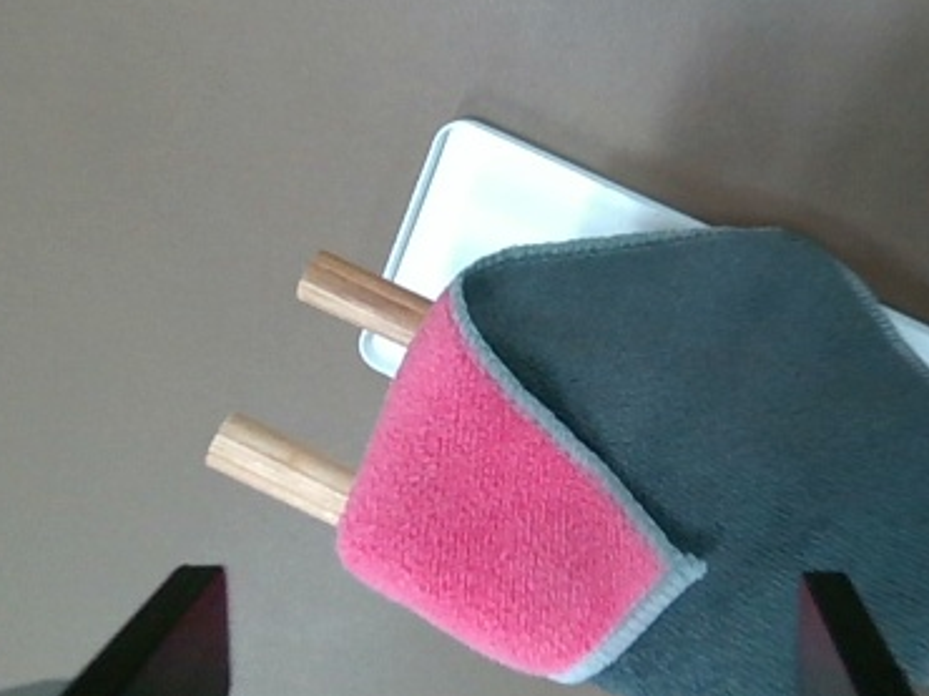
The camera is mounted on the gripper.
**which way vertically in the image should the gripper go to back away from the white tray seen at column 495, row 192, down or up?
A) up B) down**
B

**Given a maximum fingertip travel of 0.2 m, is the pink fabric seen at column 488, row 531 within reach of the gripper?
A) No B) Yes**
B

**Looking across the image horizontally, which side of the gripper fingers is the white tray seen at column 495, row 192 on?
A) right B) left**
B

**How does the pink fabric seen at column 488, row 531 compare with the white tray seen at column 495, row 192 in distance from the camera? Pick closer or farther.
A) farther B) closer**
B

